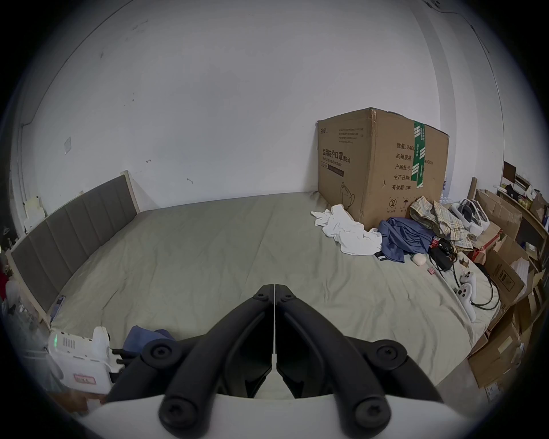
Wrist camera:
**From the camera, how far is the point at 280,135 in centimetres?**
97.7

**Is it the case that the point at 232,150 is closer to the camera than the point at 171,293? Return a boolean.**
false

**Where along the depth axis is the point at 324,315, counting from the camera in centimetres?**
33.3

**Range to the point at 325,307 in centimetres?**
35.4

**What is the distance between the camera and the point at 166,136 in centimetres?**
89.5

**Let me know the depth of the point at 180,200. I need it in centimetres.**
112.7

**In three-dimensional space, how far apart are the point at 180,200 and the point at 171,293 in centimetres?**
92.3

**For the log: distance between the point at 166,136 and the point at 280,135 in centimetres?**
81.9

